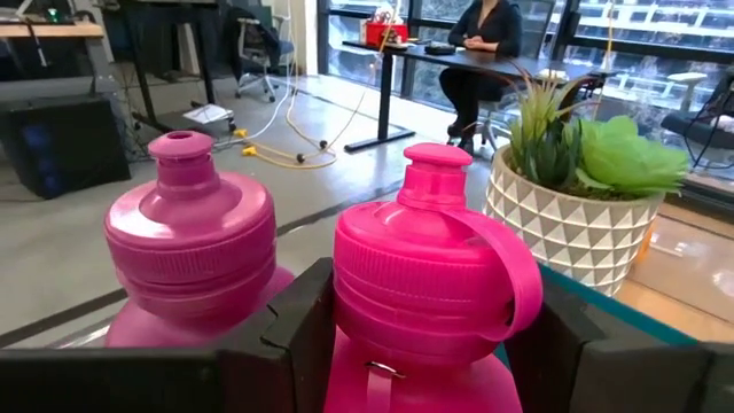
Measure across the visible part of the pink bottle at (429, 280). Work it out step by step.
Actual size ≈ 4.5 cm
Endpoints: (334, 274), (541, 288)
Apparent size = √((541 − 334)² + (288 − 274)²) = 207 px
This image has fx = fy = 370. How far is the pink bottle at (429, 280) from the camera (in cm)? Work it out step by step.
Depth = focal length × actual size / apparent size = 370 × 4.5 / 207 = 8.0 cm
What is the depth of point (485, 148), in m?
3.118
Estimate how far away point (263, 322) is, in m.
0.068
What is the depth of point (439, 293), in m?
0.076
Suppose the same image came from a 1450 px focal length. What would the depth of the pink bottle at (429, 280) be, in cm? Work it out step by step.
Depth = focal length × actual size / apparent size = 1450 × 4.5 / 207 = 31.5 cm
